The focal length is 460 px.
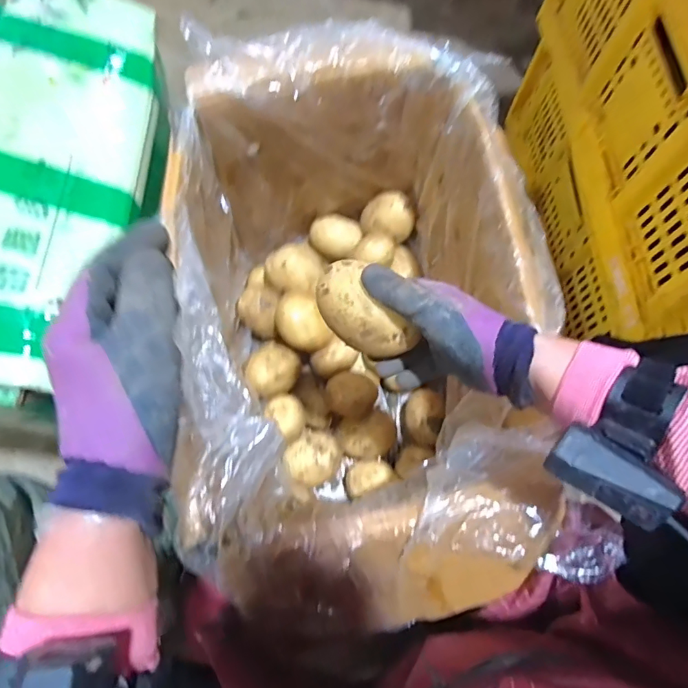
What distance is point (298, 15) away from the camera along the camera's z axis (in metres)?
1.050

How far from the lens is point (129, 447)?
22.5cm

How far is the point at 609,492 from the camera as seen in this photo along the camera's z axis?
10.89 inches

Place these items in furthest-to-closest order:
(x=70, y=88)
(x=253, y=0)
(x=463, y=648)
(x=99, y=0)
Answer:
(x=253, y=0)
(x=99, y=0)
(x=70, y=88)
(x=463, y=648)

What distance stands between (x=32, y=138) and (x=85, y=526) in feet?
1.271

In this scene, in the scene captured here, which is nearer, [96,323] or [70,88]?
[96,323]

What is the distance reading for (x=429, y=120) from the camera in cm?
57.3

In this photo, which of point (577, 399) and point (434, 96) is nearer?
point (577, 399)

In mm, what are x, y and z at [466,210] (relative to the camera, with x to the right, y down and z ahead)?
(146, -159, 552)

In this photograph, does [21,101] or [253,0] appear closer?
[21,101]

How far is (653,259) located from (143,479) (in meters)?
0.573

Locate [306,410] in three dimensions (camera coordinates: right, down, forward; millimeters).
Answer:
(-56, 100, 701)

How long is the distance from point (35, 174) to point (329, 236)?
1.329 ft

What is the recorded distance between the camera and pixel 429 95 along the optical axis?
546 millimetres

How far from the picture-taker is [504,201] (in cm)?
47.1

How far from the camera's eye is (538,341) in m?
0.325

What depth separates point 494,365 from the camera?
0.331 metres

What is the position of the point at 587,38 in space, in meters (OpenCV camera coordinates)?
(0.336, -0.422, 0.642)

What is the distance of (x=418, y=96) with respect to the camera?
21.64 inches

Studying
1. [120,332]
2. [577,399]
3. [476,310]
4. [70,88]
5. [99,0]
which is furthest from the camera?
[99,0]

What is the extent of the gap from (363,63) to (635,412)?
453mm

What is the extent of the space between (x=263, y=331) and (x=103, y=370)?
45.4 cm

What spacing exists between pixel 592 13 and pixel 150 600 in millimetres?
822
